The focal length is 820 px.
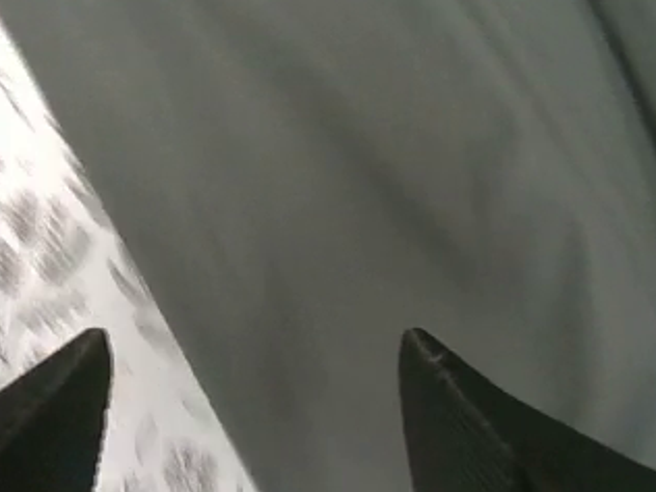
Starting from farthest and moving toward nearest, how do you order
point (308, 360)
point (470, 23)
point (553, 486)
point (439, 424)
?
point (308, 360), point (470, 23), point (439, 424), point (553, 486)

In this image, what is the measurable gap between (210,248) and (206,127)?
34mm

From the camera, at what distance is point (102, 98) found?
224 mm

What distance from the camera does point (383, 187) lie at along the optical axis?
219 mm

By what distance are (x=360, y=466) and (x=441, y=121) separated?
0.099 m

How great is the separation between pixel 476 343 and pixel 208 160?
0.088 meters

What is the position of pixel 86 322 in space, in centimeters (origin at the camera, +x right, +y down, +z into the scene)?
(-7.2, 2.3, 23.7)

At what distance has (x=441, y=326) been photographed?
224 millimetres

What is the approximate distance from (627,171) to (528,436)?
132 millimetres

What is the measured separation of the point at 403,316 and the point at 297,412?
0.041 meters

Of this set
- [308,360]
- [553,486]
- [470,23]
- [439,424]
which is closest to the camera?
[553,486]

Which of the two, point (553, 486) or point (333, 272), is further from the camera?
point (333, 272)

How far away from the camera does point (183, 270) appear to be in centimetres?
23.0

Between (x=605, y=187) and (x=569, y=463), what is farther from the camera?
(x=605, y=187)

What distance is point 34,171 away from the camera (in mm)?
231

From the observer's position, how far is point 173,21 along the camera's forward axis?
218 mm

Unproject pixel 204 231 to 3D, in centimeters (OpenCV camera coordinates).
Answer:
(-3.5, -0.4, 22.7)

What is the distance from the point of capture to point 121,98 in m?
0.224

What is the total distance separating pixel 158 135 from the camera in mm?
224

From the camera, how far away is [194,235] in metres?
0.228

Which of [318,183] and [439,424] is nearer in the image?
[439,424]

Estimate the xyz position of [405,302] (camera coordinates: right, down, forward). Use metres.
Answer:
(0.021, 0.015, 0.224)

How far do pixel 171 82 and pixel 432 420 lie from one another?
135 millimetres
